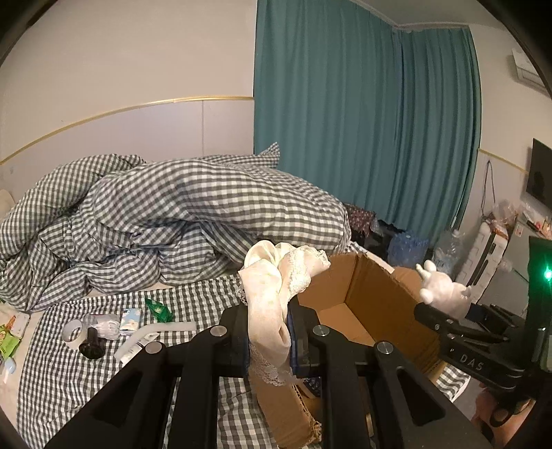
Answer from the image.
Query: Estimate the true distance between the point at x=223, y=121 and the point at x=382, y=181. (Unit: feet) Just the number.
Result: 5.7
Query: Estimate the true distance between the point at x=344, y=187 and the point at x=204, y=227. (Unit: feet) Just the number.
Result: 5.7
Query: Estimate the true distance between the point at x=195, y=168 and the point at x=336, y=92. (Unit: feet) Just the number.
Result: 5.2
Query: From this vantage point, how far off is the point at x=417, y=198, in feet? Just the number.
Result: 6.0
